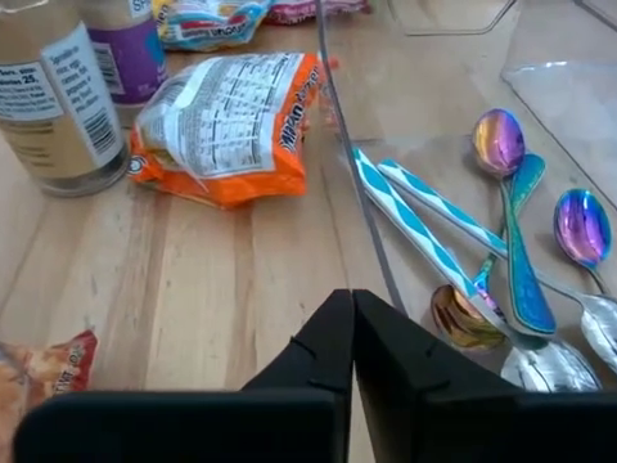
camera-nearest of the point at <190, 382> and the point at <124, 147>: the point at <190, 382>
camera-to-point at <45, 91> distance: 198 millimetres
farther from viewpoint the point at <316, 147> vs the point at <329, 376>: the point at <316, 147>
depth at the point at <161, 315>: 201 millimetres
